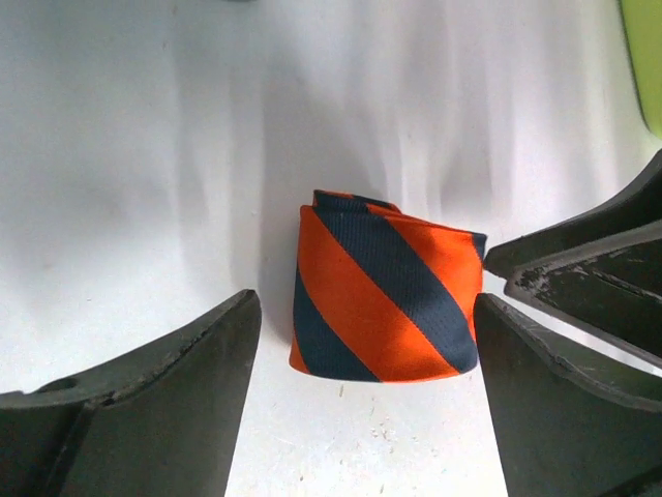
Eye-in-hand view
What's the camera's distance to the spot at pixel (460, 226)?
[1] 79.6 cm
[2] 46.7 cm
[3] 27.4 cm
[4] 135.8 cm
[3]
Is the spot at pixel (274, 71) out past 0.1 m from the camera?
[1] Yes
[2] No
[1]
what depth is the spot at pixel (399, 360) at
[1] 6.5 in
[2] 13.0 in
[1]
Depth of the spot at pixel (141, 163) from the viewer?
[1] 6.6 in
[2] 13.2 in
[1]
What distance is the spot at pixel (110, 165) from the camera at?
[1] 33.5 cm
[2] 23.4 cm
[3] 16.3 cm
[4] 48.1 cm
[3]
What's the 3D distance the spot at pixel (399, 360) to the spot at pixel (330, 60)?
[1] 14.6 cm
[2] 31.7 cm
[1]
